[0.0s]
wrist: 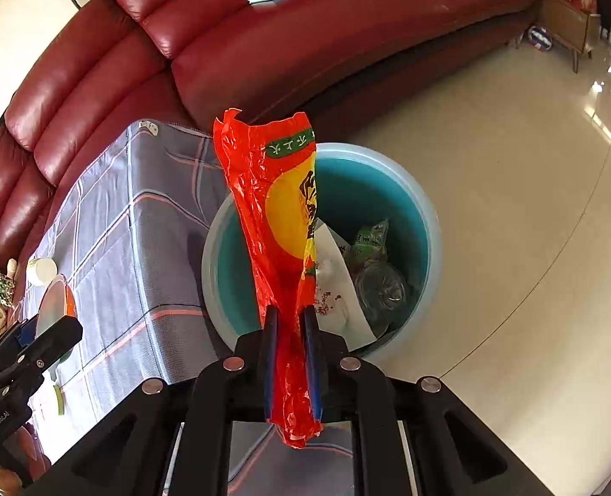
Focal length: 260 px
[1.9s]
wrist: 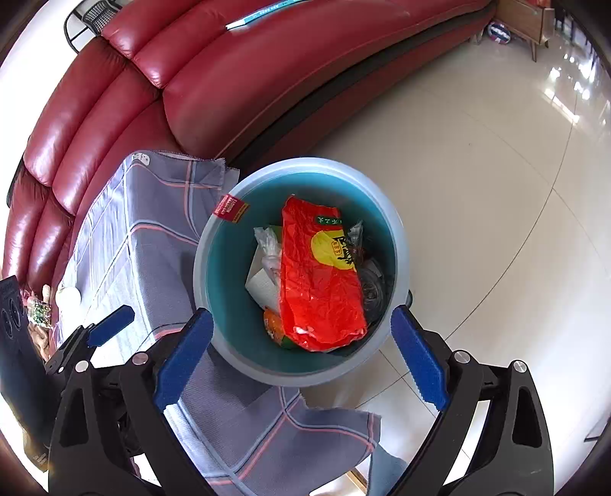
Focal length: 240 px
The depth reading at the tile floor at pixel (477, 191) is 535 millimeters.
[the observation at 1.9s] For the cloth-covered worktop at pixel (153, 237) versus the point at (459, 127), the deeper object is the point at (459, 127).
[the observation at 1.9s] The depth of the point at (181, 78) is 565 millimeters.
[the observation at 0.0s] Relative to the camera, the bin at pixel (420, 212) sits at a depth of 215 millimeters.
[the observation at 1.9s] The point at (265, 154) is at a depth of 544 millimeters.
